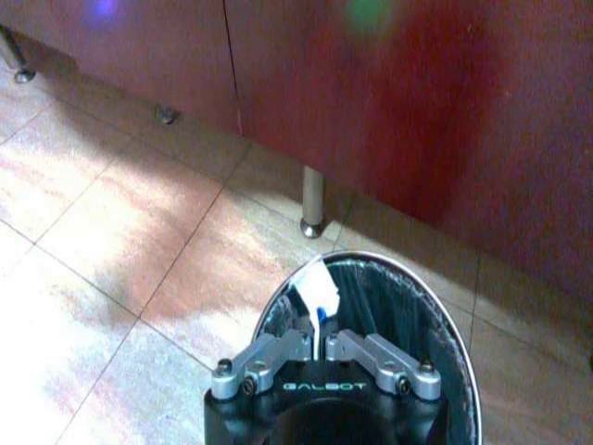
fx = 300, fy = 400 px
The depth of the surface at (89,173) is 78.7 cm.
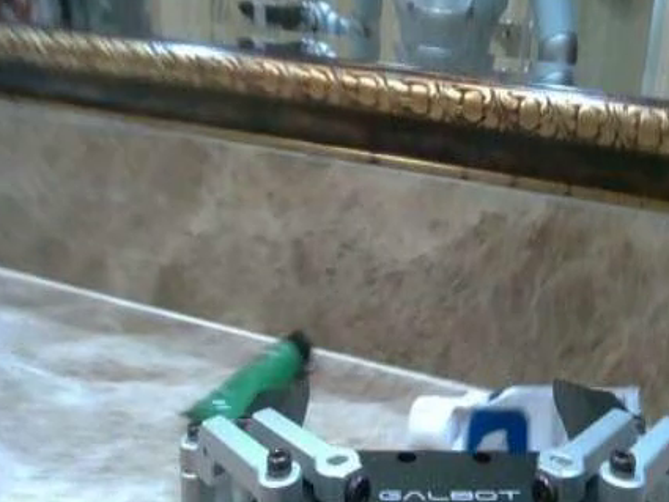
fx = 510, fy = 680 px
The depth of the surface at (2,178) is 53.1 cm.
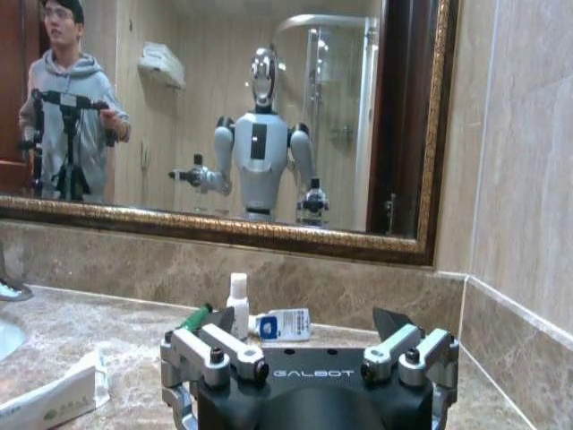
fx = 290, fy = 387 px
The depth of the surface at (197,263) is 73.0 cm.
